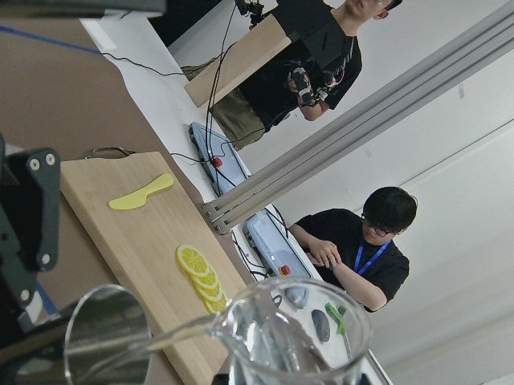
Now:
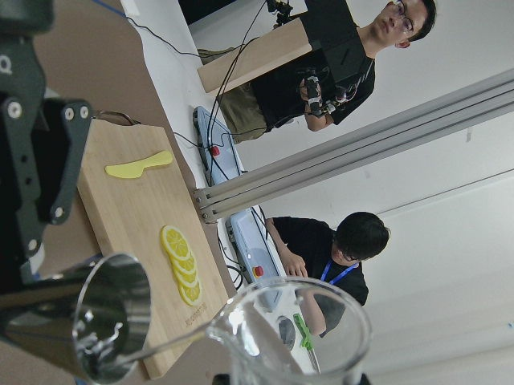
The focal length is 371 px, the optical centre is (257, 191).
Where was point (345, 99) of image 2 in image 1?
[335, 82]
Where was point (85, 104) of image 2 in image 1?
[50, 151]
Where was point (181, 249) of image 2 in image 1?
[200, 266]
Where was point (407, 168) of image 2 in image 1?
[414, 136]
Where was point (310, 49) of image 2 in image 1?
[289, 41]
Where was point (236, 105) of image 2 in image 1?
[230, 112]
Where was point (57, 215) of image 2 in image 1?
[45, 262]
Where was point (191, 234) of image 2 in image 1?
[207, 249]
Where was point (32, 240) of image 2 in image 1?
[24, 291]
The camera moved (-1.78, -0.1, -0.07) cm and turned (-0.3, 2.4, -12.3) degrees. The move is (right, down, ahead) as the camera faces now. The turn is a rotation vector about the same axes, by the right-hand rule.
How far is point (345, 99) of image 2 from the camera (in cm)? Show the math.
Match in image 1: (335, 82)
Lens distortion: small
Corrected for the turn = (335, 82) rotated by (0.3, -2.4, 12.3) degrees = (341, 98)
Shift in x = 341 − 345 = -4 px, too small to triangulate
Depth by eye ≈ 129.1 cm
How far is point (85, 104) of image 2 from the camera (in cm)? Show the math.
Match in image 1: (50, 151)
Lens distortion: small
Corrected for the turn = (50, 151) rotated by (0.3, -2.4, 12.3) degrees = (43, 102)
Shift in x = 43 − 85 = -42 px
Pixels from centre = 43 − 257 = -214 px
Depth = (focal length × move right − pixels from centre × move ahead) / shift = (371 × (-1.78) − (-214) × (-0.07)) / (-42) = (-660.38 − 14.98) / (-42) = -675.36 / (-42) = 16.1 cm
